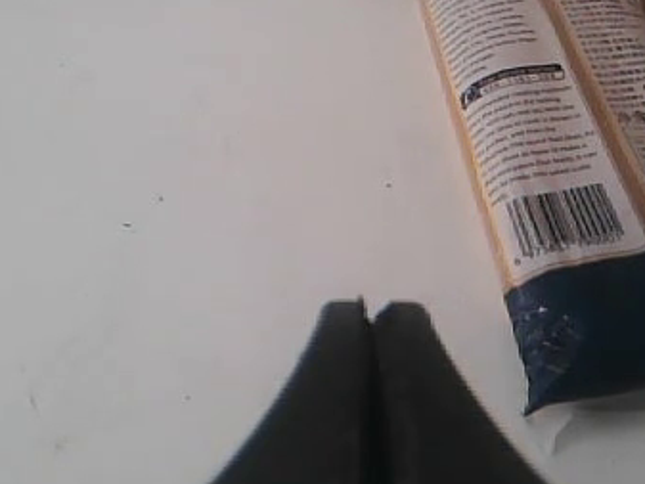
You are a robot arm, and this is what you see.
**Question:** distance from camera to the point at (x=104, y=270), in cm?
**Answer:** I'd estimate 31.3cm.

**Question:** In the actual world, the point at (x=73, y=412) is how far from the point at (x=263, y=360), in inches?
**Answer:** Roughly 2.1in.

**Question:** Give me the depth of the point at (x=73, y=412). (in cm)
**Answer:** It's 27.8cm away.

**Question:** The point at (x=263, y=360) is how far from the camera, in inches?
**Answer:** Its depth is about 11.3in.

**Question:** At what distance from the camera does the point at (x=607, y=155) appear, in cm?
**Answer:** Maybe 30.0cm.

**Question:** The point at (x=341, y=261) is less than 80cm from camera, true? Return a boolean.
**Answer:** True

